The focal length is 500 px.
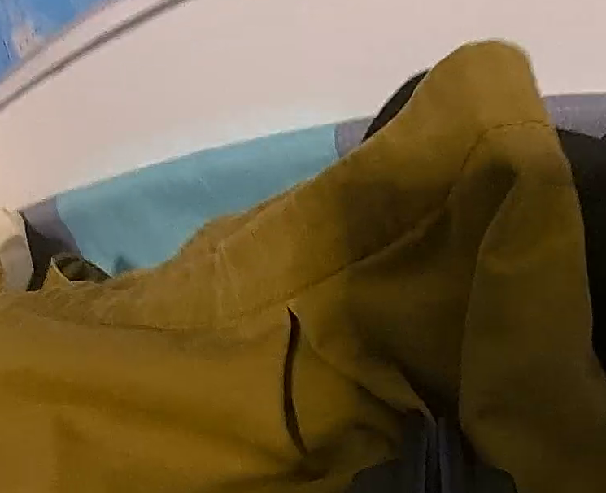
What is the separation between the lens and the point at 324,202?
131 mm

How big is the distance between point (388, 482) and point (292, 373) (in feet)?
0.166

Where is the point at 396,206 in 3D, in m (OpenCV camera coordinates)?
(0.023, -0.010, 0.122)

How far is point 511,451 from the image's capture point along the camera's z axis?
8.8cm

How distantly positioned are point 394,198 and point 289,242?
3.1 cm

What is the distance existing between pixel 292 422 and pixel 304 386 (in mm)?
10

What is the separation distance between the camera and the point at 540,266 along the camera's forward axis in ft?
0.290

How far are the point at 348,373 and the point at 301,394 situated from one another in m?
0.014

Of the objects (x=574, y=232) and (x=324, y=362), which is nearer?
(x=574, y=232)

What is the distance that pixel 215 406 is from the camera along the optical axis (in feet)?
0.432

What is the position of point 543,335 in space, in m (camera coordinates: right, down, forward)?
(0.046, 0.017, 0.086)

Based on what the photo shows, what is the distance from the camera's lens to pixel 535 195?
0.302ft

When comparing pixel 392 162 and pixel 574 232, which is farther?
pixel 392 162

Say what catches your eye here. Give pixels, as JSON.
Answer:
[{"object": "mustard garment", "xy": [141, 399]}]

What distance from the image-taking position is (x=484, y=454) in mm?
91

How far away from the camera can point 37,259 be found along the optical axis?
41.0 cm

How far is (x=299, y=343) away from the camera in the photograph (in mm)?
133
